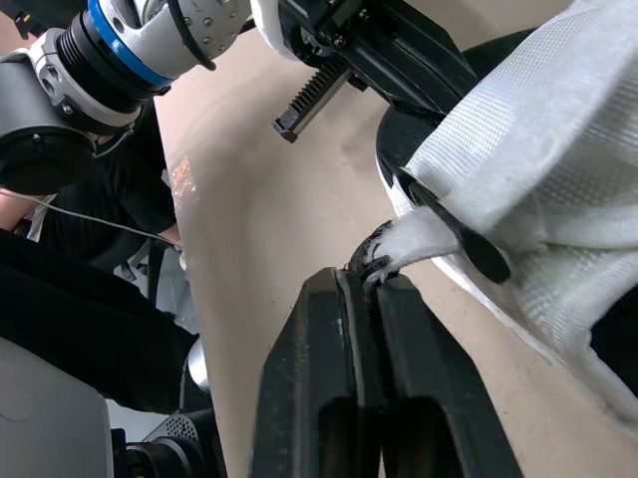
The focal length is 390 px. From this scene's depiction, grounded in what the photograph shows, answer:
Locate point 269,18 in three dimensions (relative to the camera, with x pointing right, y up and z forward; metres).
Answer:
(-0.020, 0.093, 0.159)

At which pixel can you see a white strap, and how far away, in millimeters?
[419, 239], 78 millimeters

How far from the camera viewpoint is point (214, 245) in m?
0.273

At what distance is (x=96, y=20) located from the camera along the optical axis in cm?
21.1

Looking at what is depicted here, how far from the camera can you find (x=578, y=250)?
0.260ft

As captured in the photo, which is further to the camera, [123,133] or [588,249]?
[123,133]

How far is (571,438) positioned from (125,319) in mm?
826

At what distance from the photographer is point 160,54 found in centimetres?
21.8

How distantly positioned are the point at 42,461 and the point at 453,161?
0.258 metres

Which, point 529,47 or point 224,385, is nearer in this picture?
point 529,47

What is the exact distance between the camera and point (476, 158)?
87 millimetres

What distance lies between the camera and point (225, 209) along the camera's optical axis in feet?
0.919

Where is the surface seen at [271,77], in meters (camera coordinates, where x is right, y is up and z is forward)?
(-0.037, 0.130, 0.306)

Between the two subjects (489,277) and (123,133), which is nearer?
(489,277)

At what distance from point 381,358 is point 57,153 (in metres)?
0.259

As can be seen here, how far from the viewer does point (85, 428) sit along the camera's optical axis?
245 mm

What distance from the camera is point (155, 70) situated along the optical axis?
22.6 centimetres

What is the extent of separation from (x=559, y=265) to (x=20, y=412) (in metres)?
0.271
